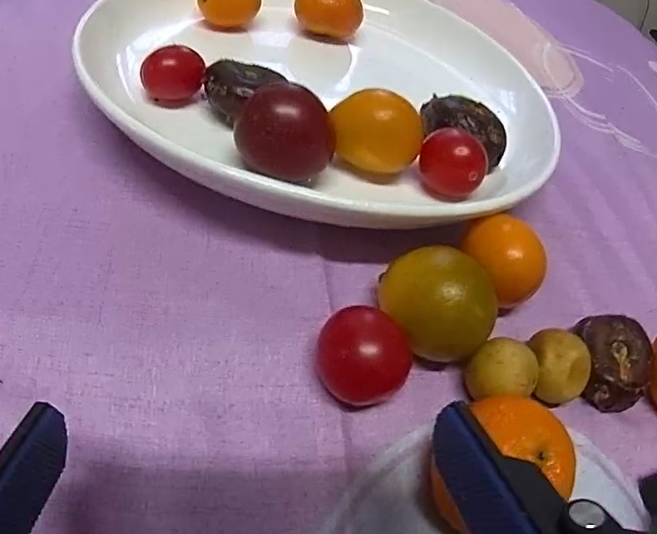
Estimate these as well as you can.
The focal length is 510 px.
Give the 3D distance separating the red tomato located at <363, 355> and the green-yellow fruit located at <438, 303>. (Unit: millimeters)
About 30 mm

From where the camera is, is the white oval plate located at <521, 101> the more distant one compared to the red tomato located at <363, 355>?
Yes

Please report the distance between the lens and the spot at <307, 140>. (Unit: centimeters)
About 18.6 cm

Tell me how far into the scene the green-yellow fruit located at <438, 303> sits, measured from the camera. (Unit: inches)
About 6.2 in

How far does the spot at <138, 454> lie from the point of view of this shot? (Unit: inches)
About 5.2 in

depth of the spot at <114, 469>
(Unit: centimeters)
About 12.8 cm

